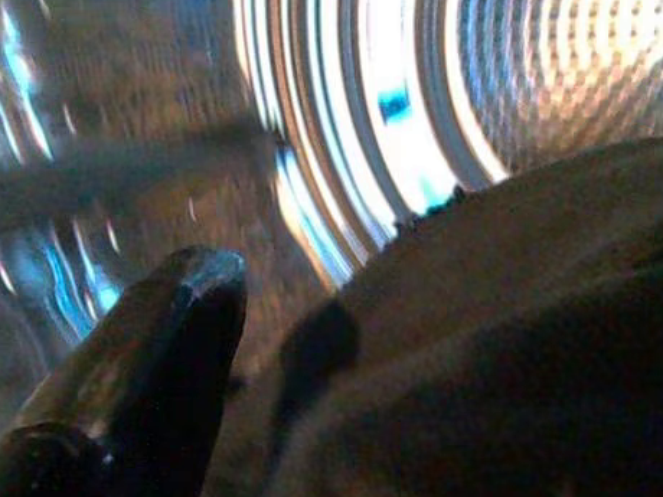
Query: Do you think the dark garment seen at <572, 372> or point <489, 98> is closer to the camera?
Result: dark garment seen at <572, 372>
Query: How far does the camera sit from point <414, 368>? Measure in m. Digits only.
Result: 0.080
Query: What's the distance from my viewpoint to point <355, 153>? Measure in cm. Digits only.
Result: 48.6
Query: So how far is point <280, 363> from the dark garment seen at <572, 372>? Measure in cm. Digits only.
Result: 4.1
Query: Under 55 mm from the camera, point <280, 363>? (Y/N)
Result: N
